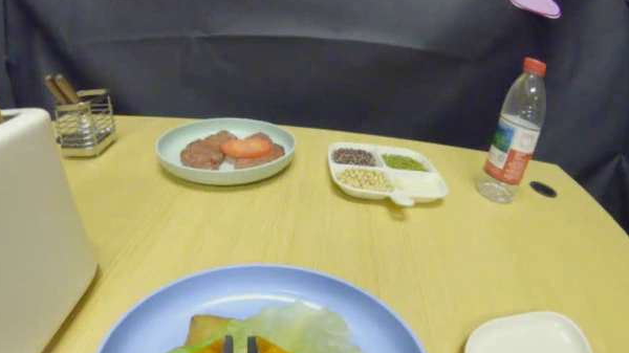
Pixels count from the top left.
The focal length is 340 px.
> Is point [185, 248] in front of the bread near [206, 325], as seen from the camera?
no
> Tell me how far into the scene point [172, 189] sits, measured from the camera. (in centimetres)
39.2 cm
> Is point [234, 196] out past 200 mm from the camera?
yes
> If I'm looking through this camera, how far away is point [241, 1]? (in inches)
24.9 in
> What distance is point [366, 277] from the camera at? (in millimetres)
282 mm
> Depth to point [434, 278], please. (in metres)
0.287 m
